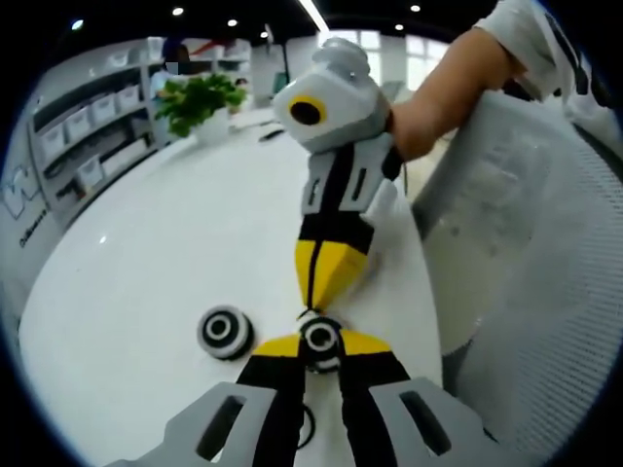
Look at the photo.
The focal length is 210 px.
Point x=259, y=111 lies at roughly 1257mm from the camera.
Measured from the camera, point x=209, y=272 is 191mm away.
Relative to the camera, point x=476, y=242 sits at a depth of 1240mm.
Relative to the camera, point x=212, y=209 sits at a depth of 282mm.
Ranking point x=163, y=316 and point x=210, y=88 by depth, the farther comes out as point x=210, y=88.
As the crow flies, point x=210, y=88 to point x=209, y=272 is 665mm.
The image puts point x=139, y=226 at a depth of 278mm.
